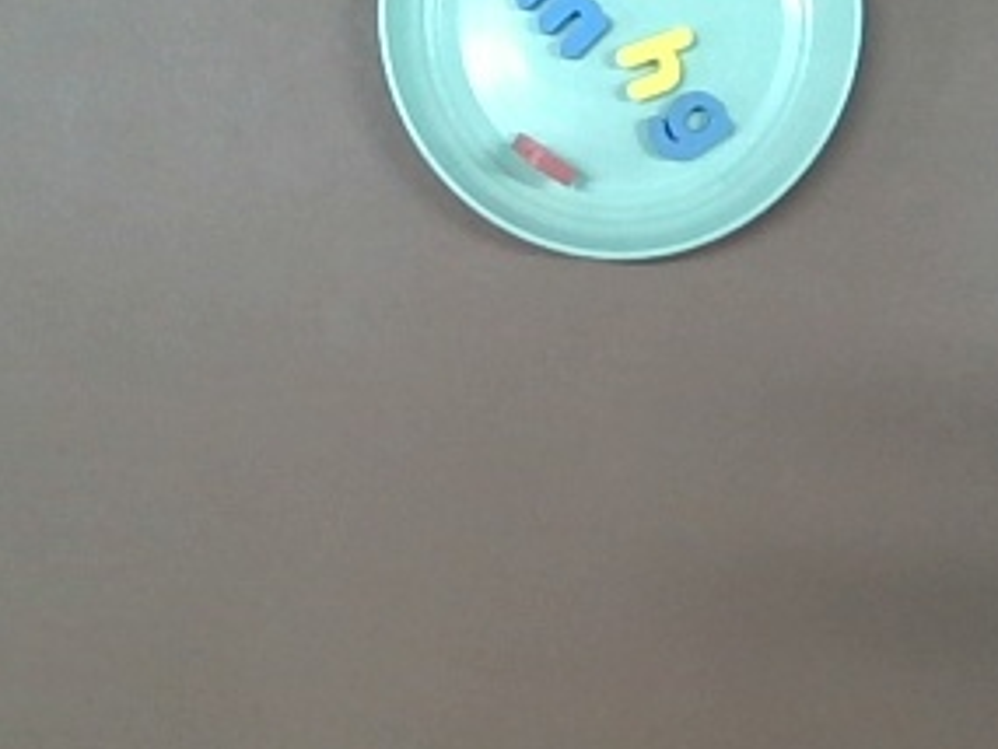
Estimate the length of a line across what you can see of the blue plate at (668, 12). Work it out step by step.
Physical size ≈ 19.9 cm
Edge pixels: (379, 12), (859, 12)
Apparent size = 859 − 379 = 480 px
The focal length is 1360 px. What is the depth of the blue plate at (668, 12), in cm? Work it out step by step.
Distance = focal length × physical size ÷ apparent size = 1360 × 19.9 ÷ 480 = 56.4 cm
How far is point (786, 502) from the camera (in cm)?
61.6
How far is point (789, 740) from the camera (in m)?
0.63
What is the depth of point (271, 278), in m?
0.60
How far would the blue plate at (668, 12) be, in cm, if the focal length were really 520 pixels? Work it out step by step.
Distance = focal length × physical size ÷ apparent size = 520 × 19.9 ÷ 480 = 21.6 cm
